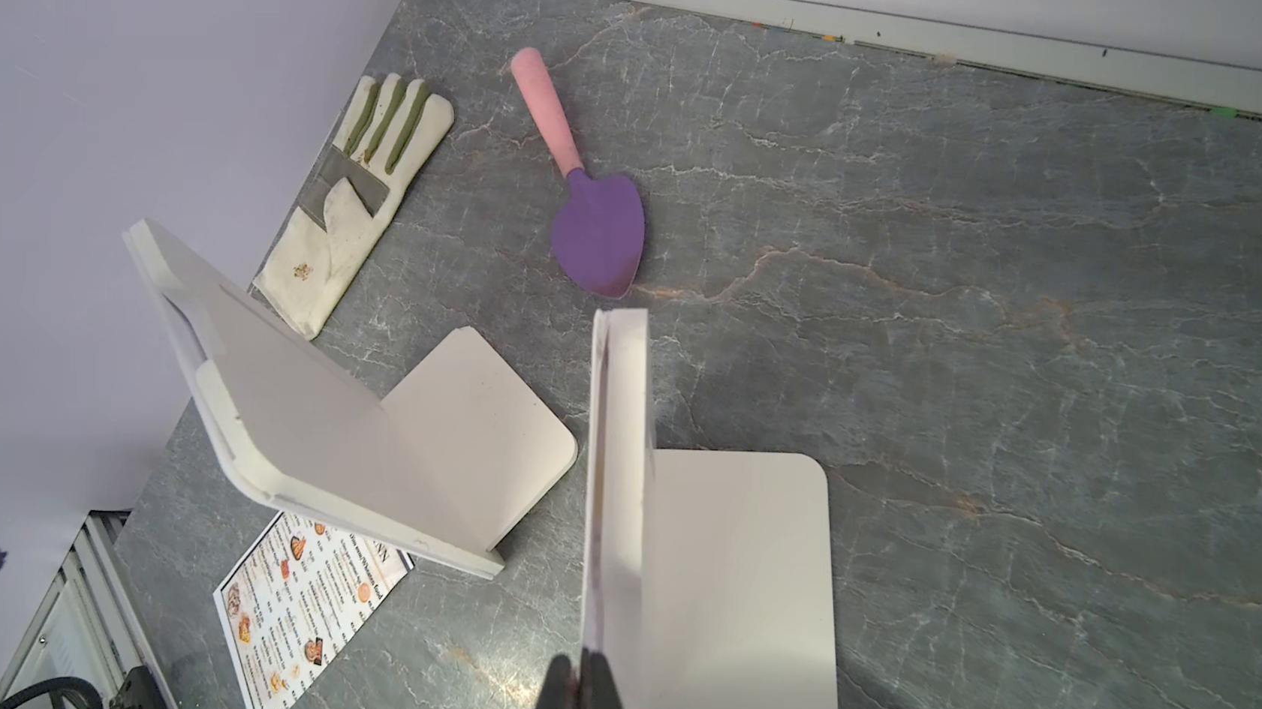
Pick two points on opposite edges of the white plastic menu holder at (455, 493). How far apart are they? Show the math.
Real size ≈ 21.4 cm
Edges: (175, 351), (556, 480)
Apparent size = √((556 - 175)² + (480 - 351)²) = 402 px
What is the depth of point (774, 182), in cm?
32.1
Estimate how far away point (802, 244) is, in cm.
30.6
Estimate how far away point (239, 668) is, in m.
0.446
